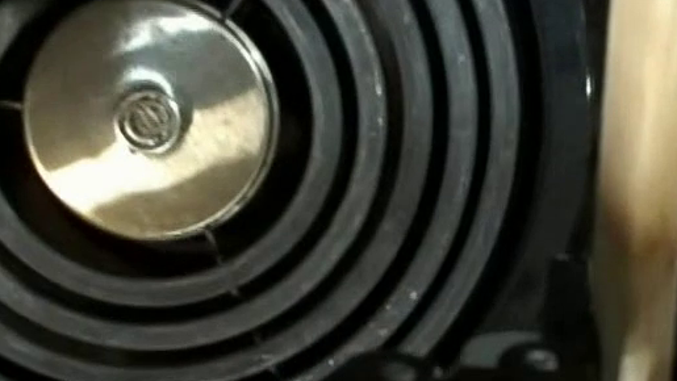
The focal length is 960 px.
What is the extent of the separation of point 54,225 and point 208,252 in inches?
1.54

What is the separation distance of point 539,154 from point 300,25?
0.236ft

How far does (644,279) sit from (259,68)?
0.14 m

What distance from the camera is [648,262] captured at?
5.14 inches

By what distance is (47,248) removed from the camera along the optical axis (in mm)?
251

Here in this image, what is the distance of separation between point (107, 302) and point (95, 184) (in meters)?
0.03

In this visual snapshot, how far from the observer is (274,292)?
25.3 centimetres

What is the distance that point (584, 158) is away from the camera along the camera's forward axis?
0.26 m

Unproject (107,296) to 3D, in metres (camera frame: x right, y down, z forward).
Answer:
(-0.059, 0.027, 0.253)

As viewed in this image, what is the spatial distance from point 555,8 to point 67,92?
0.415 feet

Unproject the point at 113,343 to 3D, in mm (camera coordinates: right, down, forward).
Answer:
(-58, 40, 254)

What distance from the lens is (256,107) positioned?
25.0 cm

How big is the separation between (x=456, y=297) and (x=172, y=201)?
0.08m

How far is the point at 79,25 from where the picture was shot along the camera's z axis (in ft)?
0.81

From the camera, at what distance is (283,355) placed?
25.7 centimetres

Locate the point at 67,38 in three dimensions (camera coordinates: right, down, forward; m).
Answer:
(-0.066, -0.037, 0.246)

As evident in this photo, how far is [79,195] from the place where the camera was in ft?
0.82

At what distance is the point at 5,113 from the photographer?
25.1cm
